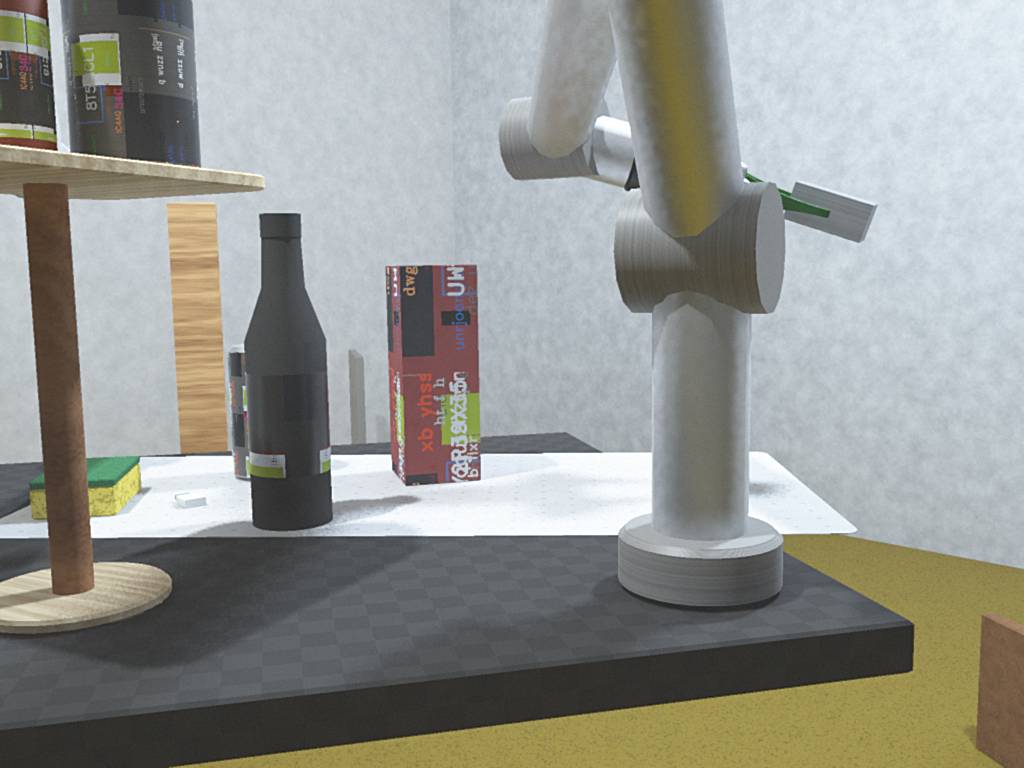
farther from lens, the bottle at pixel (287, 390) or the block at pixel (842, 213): block
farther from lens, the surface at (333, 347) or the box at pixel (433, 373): surface at (333, 347)
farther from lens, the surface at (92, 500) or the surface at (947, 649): surface at (947, 649)
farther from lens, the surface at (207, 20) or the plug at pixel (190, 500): surface at (207, 20)
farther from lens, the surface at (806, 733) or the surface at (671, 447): surface at (806, 733)
